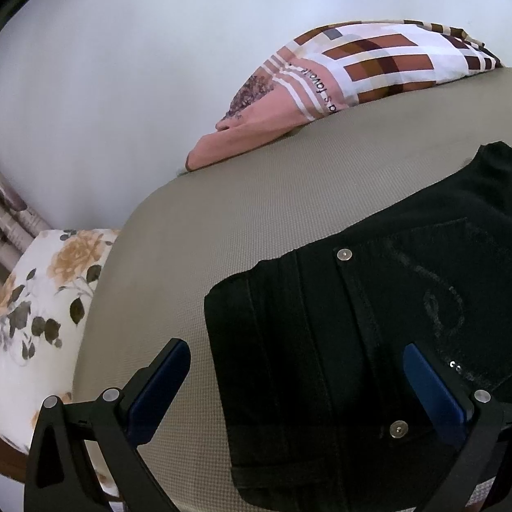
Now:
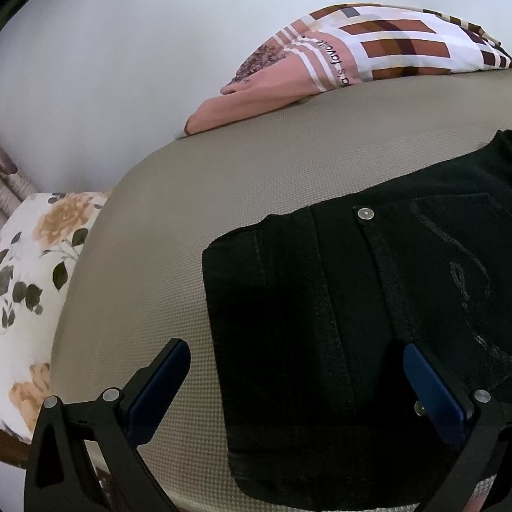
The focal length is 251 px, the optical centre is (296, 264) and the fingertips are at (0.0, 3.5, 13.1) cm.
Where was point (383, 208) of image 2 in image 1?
[360, 248]
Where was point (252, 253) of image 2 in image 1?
[245, 301]
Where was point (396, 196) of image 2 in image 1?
[372, 234]
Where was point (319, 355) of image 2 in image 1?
[303, 386]
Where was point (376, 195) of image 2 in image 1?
[354, 235]
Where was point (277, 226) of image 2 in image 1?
[267, 272]
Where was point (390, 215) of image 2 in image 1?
[366, 255]
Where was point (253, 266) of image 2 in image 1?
[246, 312]
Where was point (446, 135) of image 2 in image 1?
[428, 157]
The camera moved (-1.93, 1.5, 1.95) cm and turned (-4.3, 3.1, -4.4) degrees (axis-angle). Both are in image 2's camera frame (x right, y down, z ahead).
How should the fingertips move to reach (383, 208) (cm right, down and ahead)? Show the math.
Match in image 1: (360, 248)
Lens distortion: too large to triangulate
Depth by eye ≈ 15.1 cm
Right of the camera ≈ 5.5 cm
Down from the camera ≈ -3.6 cm
From the fingertips = (right, down, depth) − fingertips = (5.5, -3.6, 15.1) − (0.0, 3.5, 13.1) = (5.5, -7.1, 2.0) cm
Between the fingers? no
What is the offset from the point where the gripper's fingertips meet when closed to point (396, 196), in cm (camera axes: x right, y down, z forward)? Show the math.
Match in image 1: (372, 234)
Lens distortion: too large to triangulate
Depth by eye ≈ 15.5 cm
Right of the camera ≈ 6.7 cm
Down from the camera ≈ -4.6 cm
From the fingertips = (right, down, depth) − fingertips = (6.7, -4.6, 15.5) − (0.0, 3.5, 13.1) = (6.7, -8.1, 2.4) cm
Between the fingers? no
